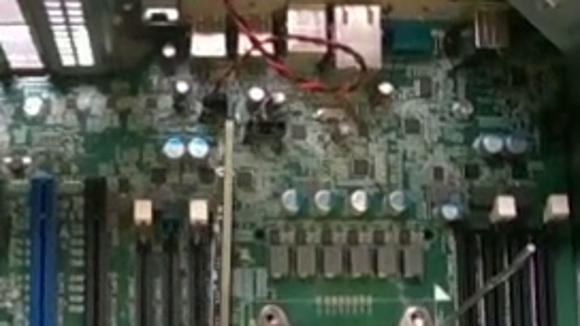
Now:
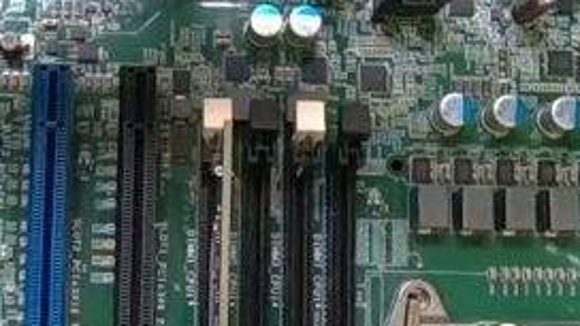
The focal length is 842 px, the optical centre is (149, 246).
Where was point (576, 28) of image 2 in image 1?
[371, 145]
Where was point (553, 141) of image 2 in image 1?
[357, 217]
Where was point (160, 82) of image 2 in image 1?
[110, 186]
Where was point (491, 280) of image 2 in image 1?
[318, 304]
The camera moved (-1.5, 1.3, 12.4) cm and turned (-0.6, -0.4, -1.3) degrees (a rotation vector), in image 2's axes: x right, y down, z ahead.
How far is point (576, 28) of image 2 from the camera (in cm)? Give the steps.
Same point in image 1: (371, 145)
Lens distortion: small
Corrected for the turn = (371, 145) rotated by (0.6, 0.4, 1.3) degrees = (380, 141)
Disparity in x = 380 - 576 = -196 px
Pixels from centre = 380 - 149 = 231 px
Depth = (focal length · move right - pixels from centre · move ahead) / disparity = (842 · (-1.5) - 231 · 12.4) / (-196) = (-1263 - 2864.4) / (-196) = -4127.4 / (-196) = 21.1 cm
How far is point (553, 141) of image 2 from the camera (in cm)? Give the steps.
Same point in image 1: (357, 217)
Lens distortion: small
Corrected for the turn = (357, 217) rotated by (0.6, 0.4, 1.3) degrees = (364, 213)
Disparity in x = 364 - 553 = -189 px
Pixels from centre = 364 - 149 = 215 px
Depth = (focal length · move right - pixels from centre · move ahead) / disparity = (842 · (-1.5) - 215 · 12.4) / (-189) = (-1263 - 2666) / (-189) = -3929 / (-189) = 20.8 cm
